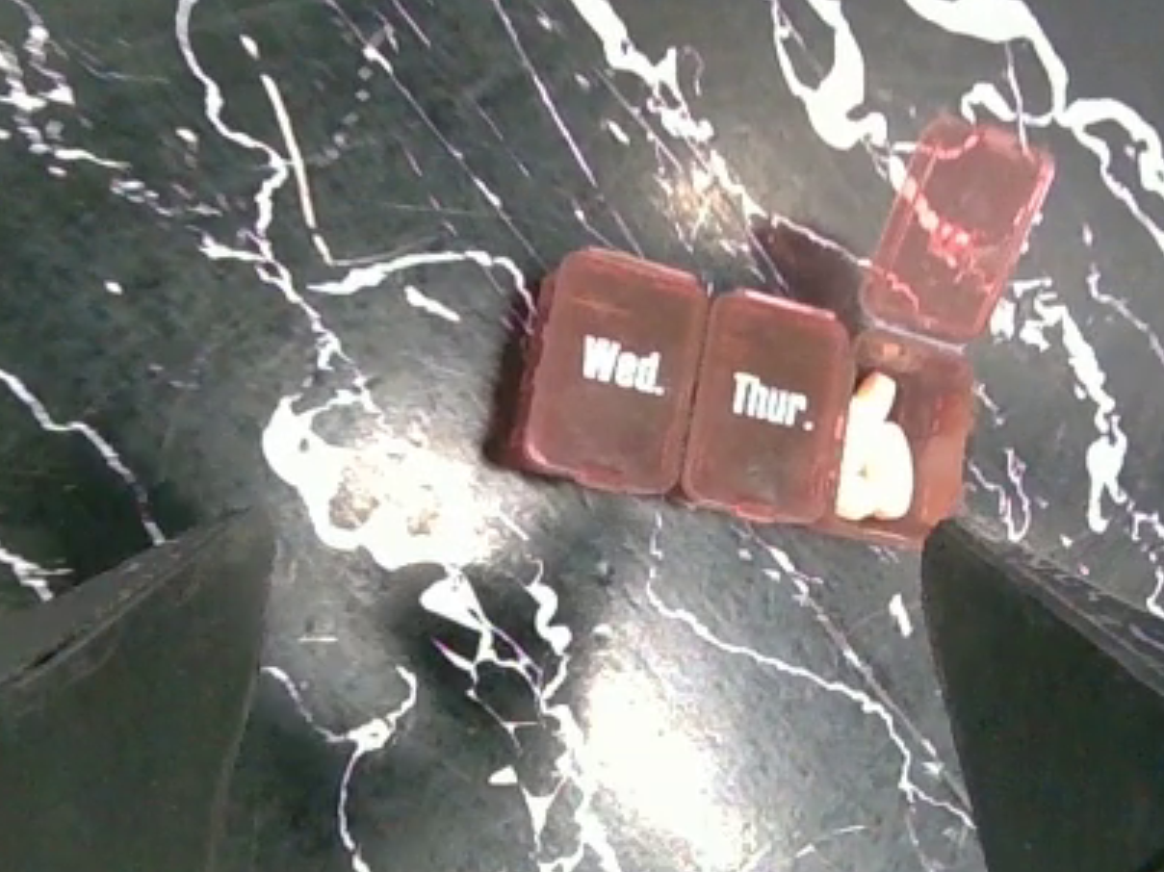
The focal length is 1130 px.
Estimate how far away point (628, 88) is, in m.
0.225
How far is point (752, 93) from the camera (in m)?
0.233
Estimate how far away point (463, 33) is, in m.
0.215
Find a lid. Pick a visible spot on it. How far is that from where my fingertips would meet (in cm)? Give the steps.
Where the fingertips would meet: pixel (593, 546), depth ≈ 14.9 cm
Lid: pixel (971, 189), depth ≈ 20.8 cm
Ahead = object depth - fingertip depth = 20.8 - 14.9 = 5.9 cm
Right of the fingertips ≈ 6.9 cm
Down from the fingertips ≈ -5.8 cm
Straight-line distance = sqrt(ahead^2 + right^2 + down^2) = sqrt(5.9^2 + 6.9^2 + (-5.8)^2) = 10.8 cm
